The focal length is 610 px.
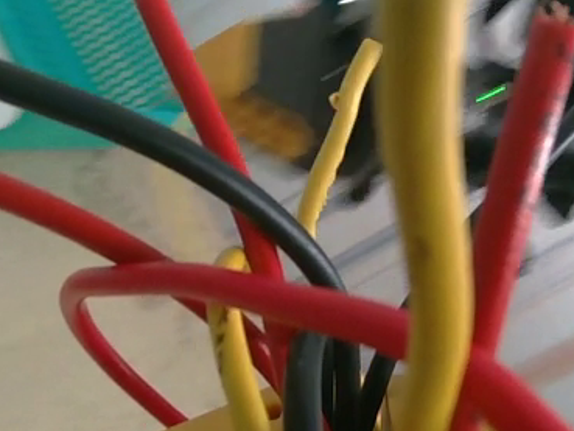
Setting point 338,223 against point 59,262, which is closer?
point 59,262

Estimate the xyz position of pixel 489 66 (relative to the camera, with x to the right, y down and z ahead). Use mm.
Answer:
(92, -68, 265)

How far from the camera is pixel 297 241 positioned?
7.4cm

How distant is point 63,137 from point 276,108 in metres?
0.308

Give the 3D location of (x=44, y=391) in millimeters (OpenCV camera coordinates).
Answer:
(-152, 110, 400)

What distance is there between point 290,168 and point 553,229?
0.517 meters

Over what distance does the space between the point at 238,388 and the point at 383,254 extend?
0.693 meters

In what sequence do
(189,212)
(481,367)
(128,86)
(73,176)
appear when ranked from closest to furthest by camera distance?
(481,367), (73,176), (128,86), (189,212)

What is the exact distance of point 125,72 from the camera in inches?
23.45

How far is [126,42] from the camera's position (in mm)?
597

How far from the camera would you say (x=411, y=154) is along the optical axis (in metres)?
0.047

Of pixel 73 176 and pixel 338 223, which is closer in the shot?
pixel 73 176

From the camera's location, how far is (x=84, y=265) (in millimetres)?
492

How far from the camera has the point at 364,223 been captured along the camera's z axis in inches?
29.70

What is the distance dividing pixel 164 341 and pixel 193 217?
190mm

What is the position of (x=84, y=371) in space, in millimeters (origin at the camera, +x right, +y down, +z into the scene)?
(-139, 107, 437)

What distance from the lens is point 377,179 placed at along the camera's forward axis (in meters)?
0.278

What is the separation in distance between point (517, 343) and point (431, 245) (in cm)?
72.4

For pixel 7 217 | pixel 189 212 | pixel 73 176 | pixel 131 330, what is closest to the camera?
pixel 7 217

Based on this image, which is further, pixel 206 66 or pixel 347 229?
pixel 347 229

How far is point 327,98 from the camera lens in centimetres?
24.6

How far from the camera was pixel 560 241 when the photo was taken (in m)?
0.683

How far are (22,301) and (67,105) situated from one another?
1.292 ft
